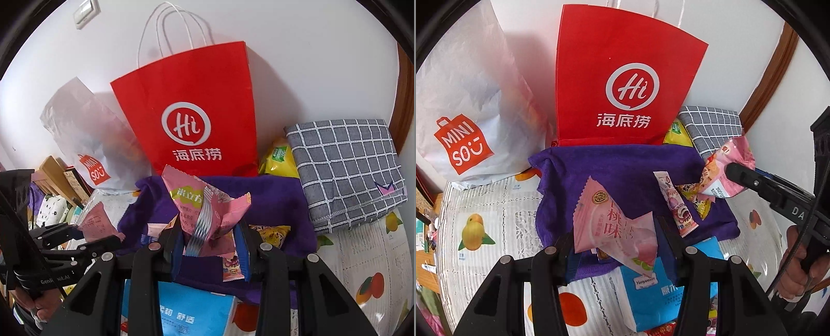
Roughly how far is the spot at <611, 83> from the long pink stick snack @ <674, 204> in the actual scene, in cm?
21.6 cm
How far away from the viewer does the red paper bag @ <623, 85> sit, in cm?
20.2 cm
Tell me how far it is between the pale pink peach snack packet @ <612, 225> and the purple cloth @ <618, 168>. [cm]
21.5 cm
